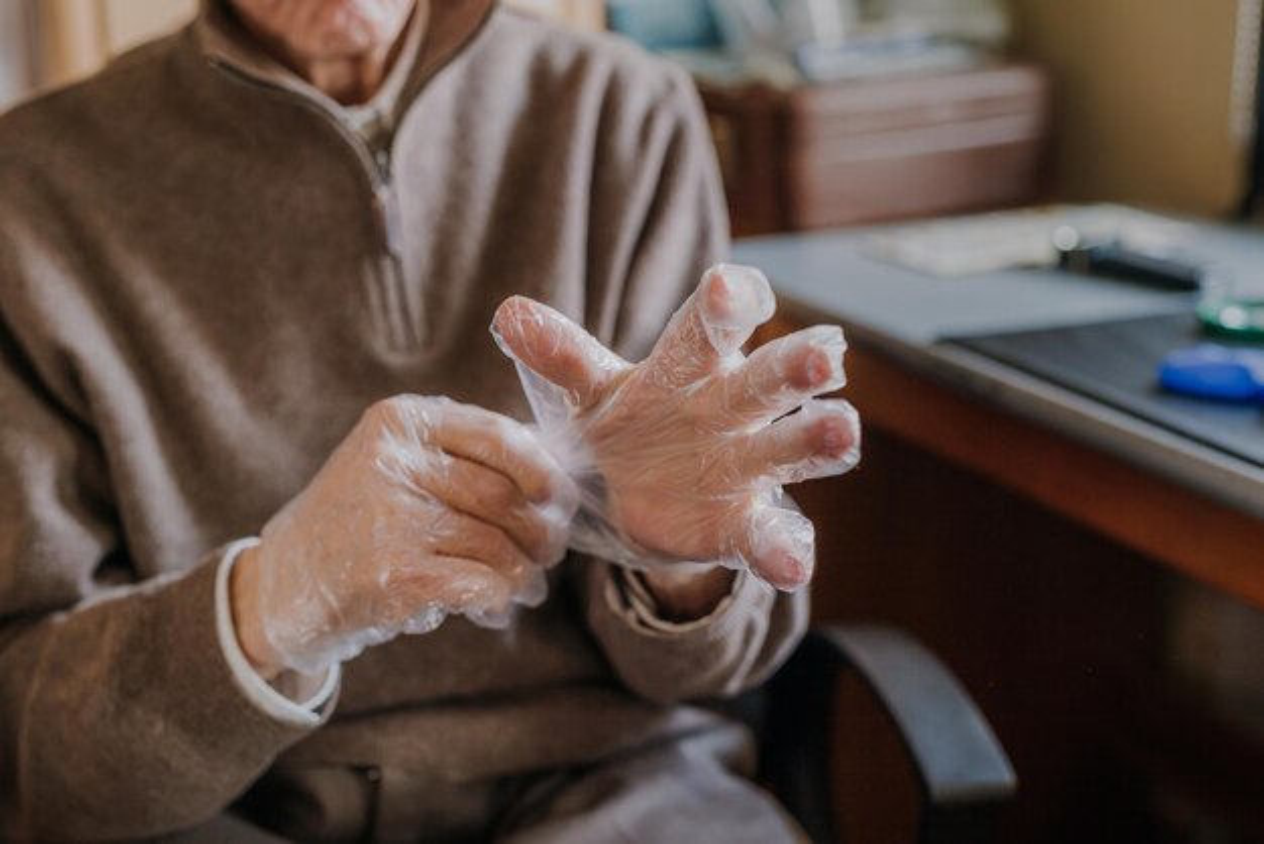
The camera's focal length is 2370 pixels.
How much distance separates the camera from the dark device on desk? 1.85 meters
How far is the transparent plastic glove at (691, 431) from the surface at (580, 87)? 0.39 meters
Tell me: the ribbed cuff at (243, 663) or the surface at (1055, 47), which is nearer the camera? The ribbed cuff at (243, 663)
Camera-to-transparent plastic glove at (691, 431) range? 1.20 meters
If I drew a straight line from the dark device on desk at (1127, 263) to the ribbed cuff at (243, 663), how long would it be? 0.83 meters
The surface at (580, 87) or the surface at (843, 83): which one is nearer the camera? The surface at (580, 87)
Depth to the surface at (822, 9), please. 2.35 meters
